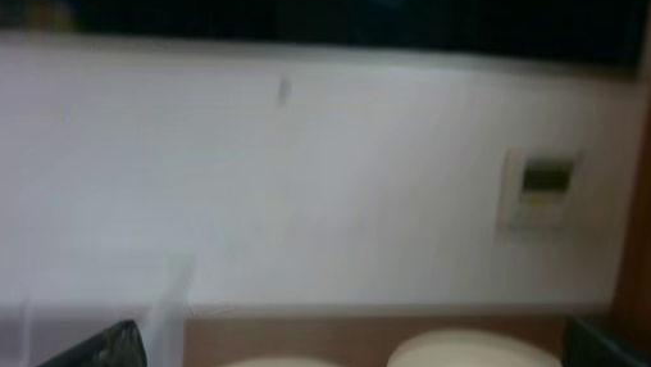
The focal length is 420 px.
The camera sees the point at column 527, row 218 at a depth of 648 mm.
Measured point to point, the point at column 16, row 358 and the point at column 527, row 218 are 702 mm apart.
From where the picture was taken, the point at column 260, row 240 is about 627 mm away.
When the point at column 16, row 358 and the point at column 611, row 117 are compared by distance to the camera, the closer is the point at column 16, row 358.
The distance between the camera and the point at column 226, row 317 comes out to 627 mm.
